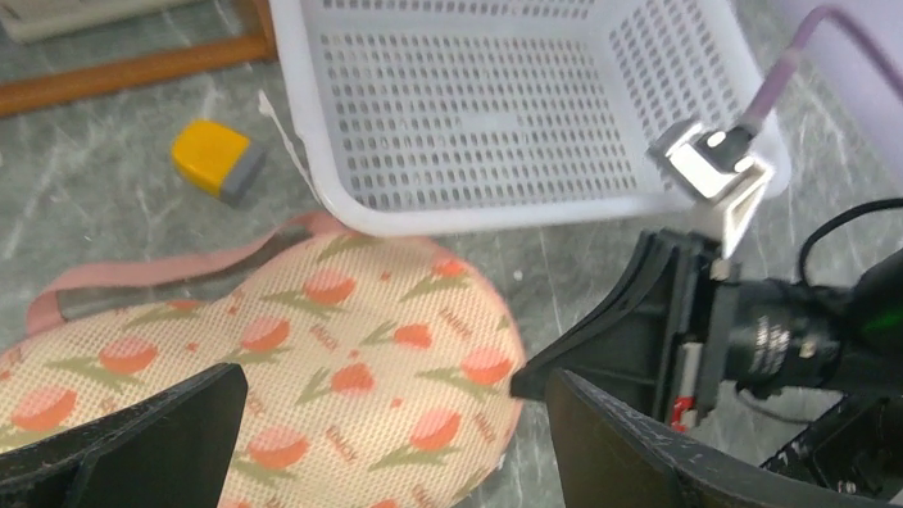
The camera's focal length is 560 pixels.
**From the wrist camera, does the basket @ x=484, y=108 show up left or right of the gripper?**
Right

**Estimate how much forward motion is left before the fingertips come level with the basket @ x=484, y=108. Give it in mm.**
342 mm

**If you want to line up with the pink strap, is it a left or a right move?**
Left

**How far to the side of the end effector does the bag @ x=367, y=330 lie (mm)?**
Left 23 mm

**How far past the fingertips, in the pointing direction, is the pink strap (mm)?**
153 mm

**how far ahead of the gripper tips is the bag along its axis
Give it in mm.**
113 mm

